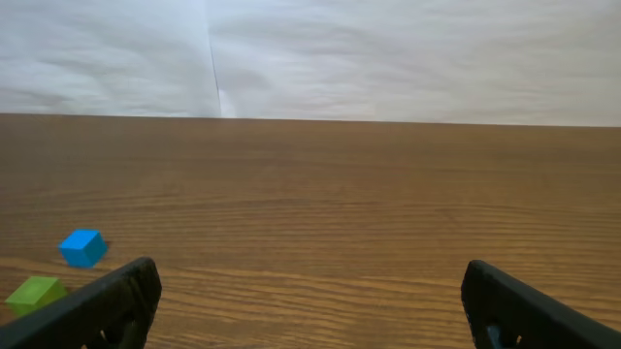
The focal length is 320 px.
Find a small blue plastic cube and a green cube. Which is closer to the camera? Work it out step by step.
Small blue plastic cube: pixel (82, 247), depth ≈ 31.1 cm
Green cube: pixel (42, 290), depth ≈ 26.4 cm
Compare the depths: 26.4 < 31.1
Answer: green cube
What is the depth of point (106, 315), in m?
0.075
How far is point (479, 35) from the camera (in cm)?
52.7
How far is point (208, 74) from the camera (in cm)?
60.4
